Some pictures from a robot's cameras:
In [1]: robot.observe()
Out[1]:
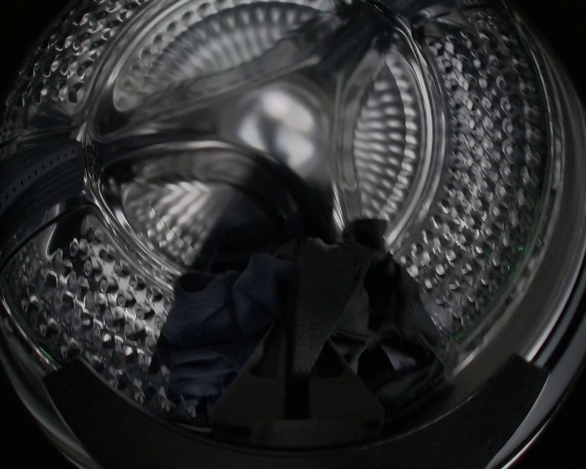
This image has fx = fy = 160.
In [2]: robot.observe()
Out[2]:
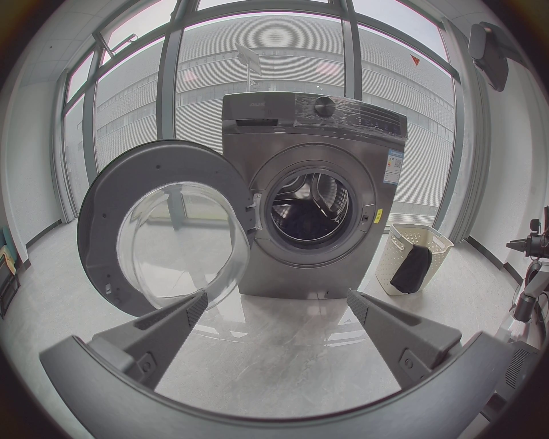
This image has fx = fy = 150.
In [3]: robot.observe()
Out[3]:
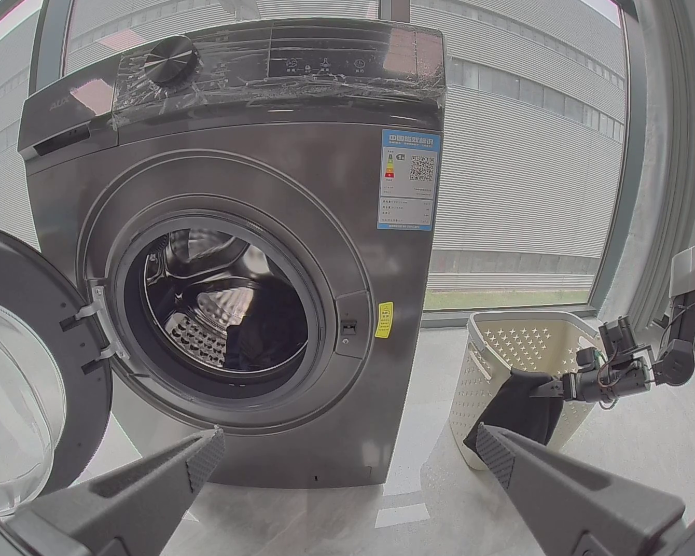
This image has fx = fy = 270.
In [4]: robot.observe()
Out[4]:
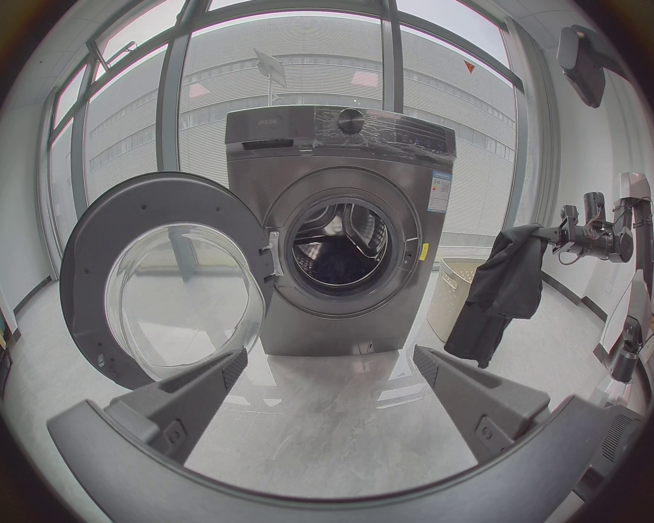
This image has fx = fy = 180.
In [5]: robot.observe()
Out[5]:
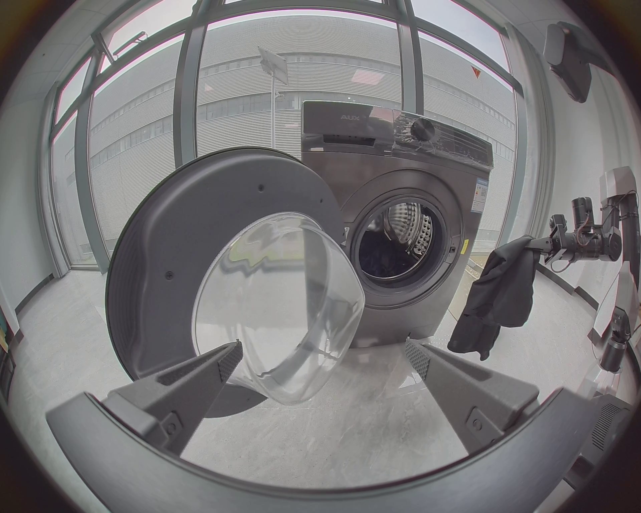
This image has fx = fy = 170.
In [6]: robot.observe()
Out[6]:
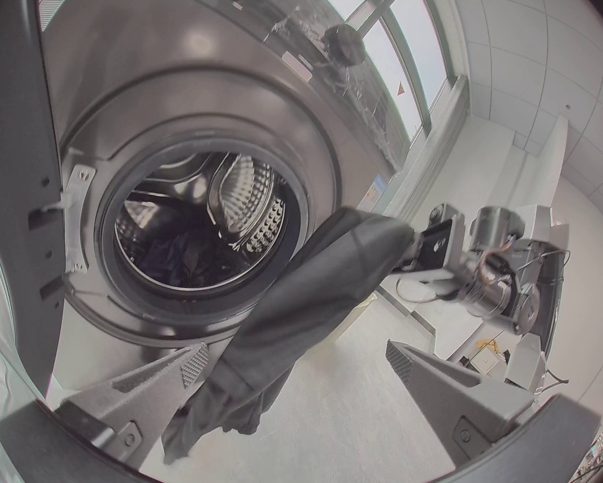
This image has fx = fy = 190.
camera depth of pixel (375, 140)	30.2 centimetres.
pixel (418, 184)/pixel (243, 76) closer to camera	Pixel (243, 76).
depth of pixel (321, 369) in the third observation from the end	63.4 centimetres.
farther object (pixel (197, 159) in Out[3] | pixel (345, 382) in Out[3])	Pixel (345, 382) in Out[3].
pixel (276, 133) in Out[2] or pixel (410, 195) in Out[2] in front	Pixel (276, 133) in Out[2].
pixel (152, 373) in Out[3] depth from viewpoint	37.0 centimetres.
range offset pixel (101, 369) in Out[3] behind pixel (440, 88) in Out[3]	6.5 centimetres.
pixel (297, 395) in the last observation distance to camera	57.4 centimetres.
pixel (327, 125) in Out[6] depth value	24.2 centimetres.
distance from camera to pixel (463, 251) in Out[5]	49.4 centimetres.
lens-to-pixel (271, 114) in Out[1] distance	12.0 centimetres.
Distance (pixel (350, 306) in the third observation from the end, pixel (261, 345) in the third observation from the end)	46.1 centimetres.
